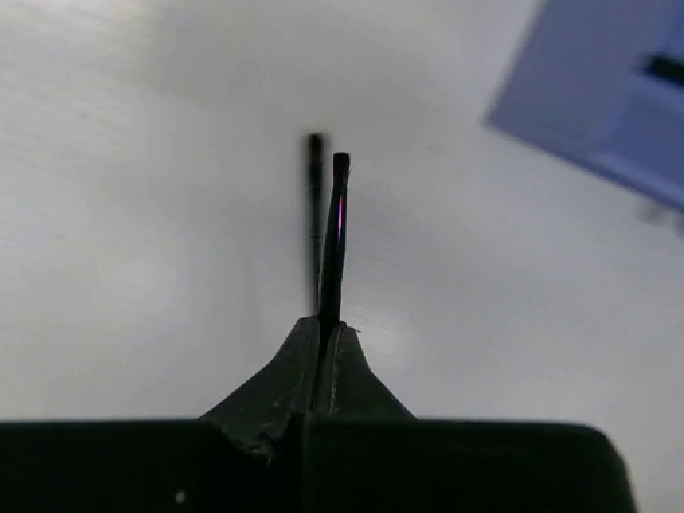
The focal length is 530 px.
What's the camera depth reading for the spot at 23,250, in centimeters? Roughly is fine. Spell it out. Twenty-one centimetres.
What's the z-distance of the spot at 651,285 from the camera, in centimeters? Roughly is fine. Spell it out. Thirty-one centimetres.
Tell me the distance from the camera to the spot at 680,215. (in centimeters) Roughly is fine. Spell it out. Twenty-nine centimetres.
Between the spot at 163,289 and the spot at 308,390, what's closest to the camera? The spot at 308,390.
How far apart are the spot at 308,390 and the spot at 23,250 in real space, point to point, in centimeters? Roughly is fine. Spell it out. Seventeen centimetres.
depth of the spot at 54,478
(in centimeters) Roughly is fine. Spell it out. Three centimetres.
